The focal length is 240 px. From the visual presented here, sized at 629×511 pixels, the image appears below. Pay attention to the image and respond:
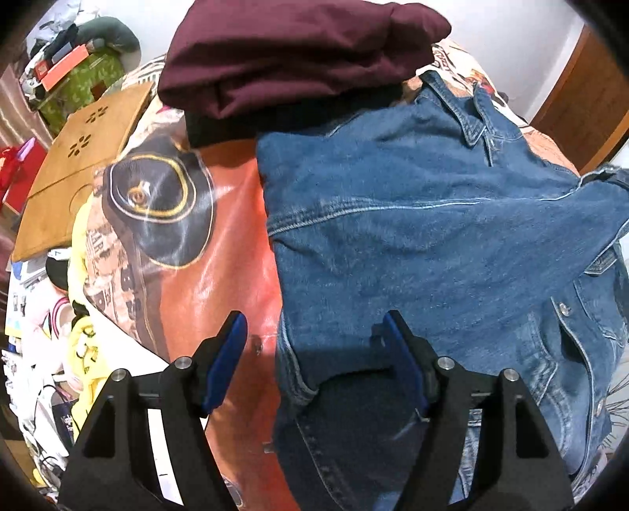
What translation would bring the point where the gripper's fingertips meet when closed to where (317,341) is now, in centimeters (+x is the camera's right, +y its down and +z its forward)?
(0.2, 1.6, 0.1)

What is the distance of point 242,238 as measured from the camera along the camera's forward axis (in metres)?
0.178

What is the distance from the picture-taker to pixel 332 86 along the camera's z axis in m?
0.165

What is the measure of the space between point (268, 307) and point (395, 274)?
9.1 cm

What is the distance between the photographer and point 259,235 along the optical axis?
0.601ft

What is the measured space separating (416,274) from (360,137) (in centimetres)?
12.7

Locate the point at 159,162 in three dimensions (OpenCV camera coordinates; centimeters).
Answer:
(-13.7, -8.1, 17.0)

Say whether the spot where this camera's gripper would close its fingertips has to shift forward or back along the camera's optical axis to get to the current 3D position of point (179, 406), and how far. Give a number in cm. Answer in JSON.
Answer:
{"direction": "back", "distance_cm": 7.9}

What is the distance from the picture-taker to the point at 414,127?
192 millimetres

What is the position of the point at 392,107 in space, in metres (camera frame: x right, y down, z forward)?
(0.074, -0.140, 0.193)

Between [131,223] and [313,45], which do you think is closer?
[313,45]

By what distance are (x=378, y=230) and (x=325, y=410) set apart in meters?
0.116

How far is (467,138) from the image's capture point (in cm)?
19.7

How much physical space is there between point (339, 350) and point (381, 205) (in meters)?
0.097

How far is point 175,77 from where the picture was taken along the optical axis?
4.34 inches

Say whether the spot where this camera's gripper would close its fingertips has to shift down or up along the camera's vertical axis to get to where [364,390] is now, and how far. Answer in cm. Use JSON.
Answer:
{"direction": "down", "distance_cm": 4.5}

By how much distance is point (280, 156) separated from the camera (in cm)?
17.7

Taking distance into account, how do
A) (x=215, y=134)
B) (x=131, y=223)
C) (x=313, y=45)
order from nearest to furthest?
(x=313, y=45)
(x=131, y=223)
(x=215, y=134)

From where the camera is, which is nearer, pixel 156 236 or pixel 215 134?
pixel 156 236

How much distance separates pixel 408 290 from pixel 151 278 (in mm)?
181

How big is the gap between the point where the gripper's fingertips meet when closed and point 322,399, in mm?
53

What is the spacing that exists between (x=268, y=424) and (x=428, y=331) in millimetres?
126

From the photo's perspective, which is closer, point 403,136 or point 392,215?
point 392,215

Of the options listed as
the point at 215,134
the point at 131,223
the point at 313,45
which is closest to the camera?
the point at 313,45

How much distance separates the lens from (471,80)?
0.407 m

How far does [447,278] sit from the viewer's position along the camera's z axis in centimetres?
13.9

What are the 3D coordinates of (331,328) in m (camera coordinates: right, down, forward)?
(0.010, 0.043, 0.134)
